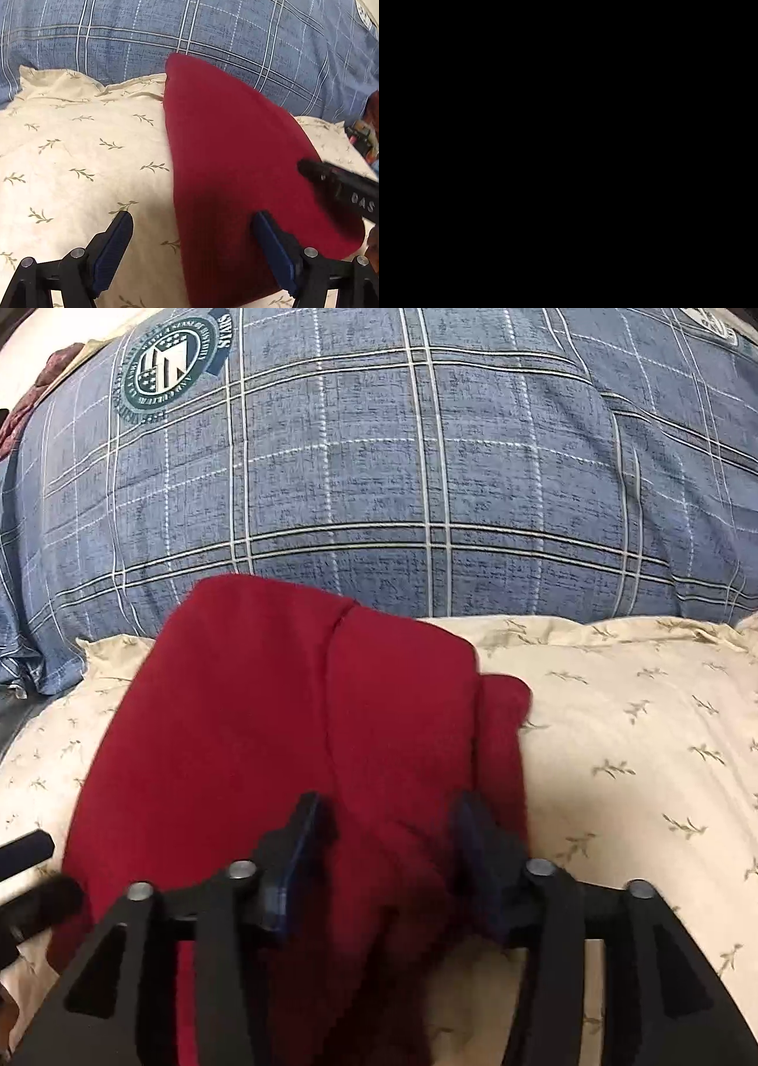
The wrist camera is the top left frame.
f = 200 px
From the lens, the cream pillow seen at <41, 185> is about 13.6 centimeters away.
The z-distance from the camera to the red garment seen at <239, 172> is 14.7 centimeters.
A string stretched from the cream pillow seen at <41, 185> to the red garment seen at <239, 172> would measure 17.0 centimeters.
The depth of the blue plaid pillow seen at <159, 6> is 22.6 centimeters.
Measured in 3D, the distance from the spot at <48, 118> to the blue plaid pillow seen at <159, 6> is 21.5 centimeters.
